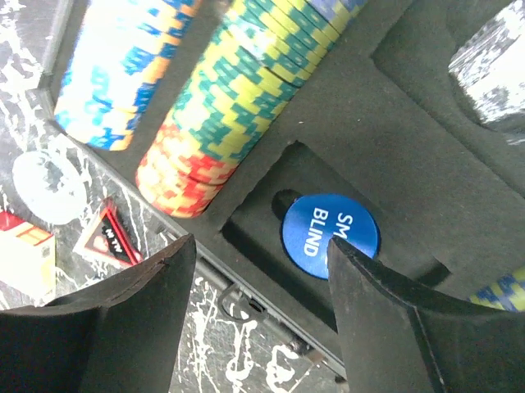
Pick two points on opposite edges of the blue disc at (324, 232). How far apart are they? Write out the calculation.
Physical size ≈ 4.8 cm
Edges: (287, 250), (368, 212)
Size in the image = √((368 - 287)² + (250 - 212)²) = 89 px
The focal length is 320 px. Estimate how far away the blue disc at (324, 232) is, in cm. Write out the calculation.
Distance = focal length × physical size / size in the image = 320 × 4.8 / 89 = 17.3 cm
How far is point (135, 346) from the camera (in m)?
0.081
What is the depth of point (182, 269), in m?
0.127
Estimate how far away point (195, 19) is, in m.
0.127
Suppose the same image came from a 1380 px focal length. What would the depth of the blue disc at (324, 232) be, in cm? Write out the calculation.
Distance = focal length × physical size / size in the image = 1380 × 4.8 / 89 = 74.4 cm
